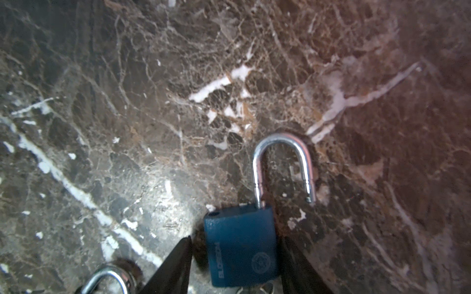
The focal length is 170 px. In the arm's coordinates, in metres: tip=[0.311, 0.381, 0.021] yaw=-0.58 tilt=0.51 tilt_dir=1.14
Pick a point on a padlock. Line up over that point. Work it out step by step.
Padlock: at (239, 229)
Where the gripper would land: (231, 246)
Gap right in the image ≈ 0.006 m
Gap up in the image ≈ 0.013 m
Image right, in the arm's axes = (cos(yaw), sin(yaw)) = (cos(-0.58), sin(-0.58)) = (0.836, -0.548)
Image up, in the arm's axes = (-sin(yaw), cos(yaw)) = (0.548, 0.836)
Move = gap right × image right + gap up × image up = 0.006 × (0.836, -0.548) + 0.013 × (0.548, 0.836) = (0.012, 0.008) m
Target = tip + move = (0.311, 0.381) + (0.012, 0.008) = (0.323, 0.389) m
Length of the move = √(0.012² + 0.008²) = 0.014 m
Lined up before moving (within 0.02 m)? 0.014 < 0.02, so yes
